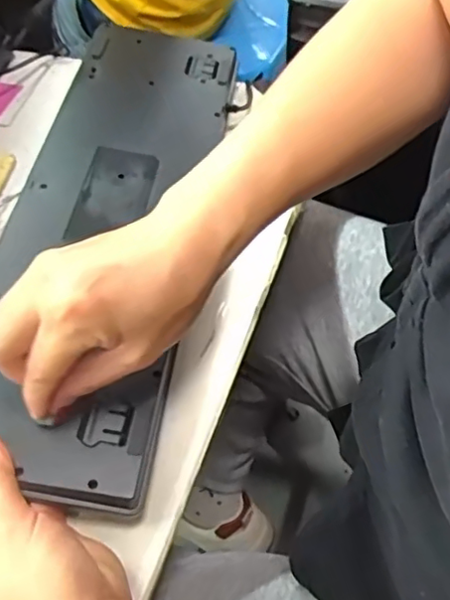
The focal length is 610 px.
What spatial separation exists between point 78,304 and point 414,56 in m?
0.217

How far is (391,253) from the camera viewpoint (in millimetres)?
442

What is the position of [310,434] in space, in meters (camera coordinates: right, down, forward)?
(0.157, 0.248, 1.099)

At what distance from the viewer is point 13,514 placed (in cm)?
29.3

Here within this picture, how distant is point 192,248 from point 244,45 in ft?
2.930

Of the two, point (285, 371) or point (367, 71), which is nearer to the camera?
point (367, 71)

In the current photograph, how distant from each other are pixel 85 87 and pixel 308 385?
12.73 inches

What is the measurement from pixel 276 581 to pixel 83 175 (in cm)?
32.1

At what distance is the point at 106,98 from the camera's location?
520 mm

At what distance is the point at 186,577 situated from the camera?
392 mm

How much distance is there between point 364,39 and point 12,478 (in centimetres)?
30.0

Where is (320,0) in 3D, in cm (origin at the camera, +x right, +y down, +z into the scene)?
(9.0, -28.2, 59.1)

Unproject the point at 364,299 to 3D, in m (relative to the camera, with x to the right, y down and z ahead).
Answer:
(0.117, 0.000, 0.510)

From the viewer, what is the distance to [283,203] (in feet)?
1.117

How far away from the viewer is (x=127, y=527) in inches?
13.71

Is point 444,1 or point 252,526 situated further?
point 252,526

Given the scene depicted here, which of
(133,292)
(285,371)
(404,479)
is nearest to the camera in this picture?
(404,479)

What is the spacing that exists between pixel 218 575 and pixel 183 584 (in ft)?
0.087

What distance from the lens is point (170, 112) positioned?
0.524 meters

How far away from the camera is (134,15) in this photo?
38.40 inches

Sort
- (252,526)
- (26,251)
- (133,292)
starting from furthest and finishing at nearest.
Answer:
(252,526) → (26,251) → (133,292)

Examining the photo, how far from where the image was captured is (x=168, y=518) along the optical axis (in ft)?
1.164

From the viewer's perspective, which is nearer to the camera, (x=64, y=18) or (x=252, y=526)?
(x=252, y=526)
